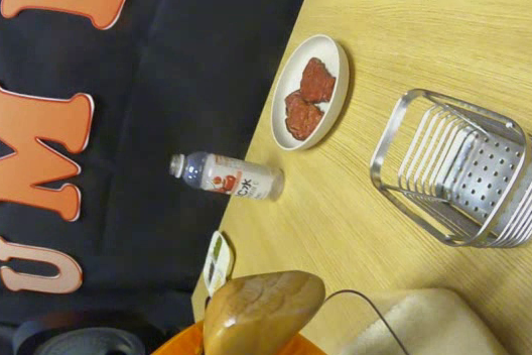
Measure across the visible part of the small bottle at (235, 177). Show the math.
True size ≈ 17.9 cm
Edges: (170, 164), (282, 187)
Size in pixels = √((282 - 170)² + (187 - 164)²) = 114 px
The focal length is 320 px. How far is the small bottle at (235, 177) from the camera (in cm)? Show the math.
Depth = focal length · true size / size in pixels = 320 · 17.9 / 114 = 50.2 cm
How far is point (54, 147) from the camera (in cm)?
64.7
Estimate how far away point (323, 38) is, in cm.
42.1
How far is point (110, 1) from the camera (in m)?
0.510
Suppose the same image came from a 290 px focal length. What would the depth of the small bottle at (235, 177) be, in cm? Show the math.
Depth = focal length · true size / size in pixels = 290 · 17.9 / 114 = 45.5 cm
